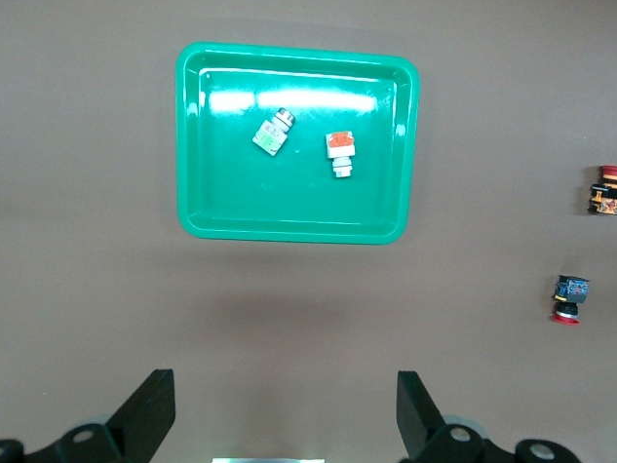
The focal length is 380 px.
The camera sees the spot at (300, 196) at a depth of 57.1 centimeters.
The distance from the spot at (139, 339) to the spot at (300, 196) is 34.0 centimeters.
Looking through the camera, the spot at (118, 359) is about 59.8 centimeters away.
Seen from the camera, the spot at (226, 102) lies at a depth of 53.9 centimeters.
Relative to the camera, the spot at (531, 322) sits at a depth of 63.5 centimeters.
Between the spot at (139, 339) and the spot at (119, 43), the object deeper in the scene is the spot at (139, 339).
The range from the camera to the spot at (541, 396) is 66.4 centimeters.
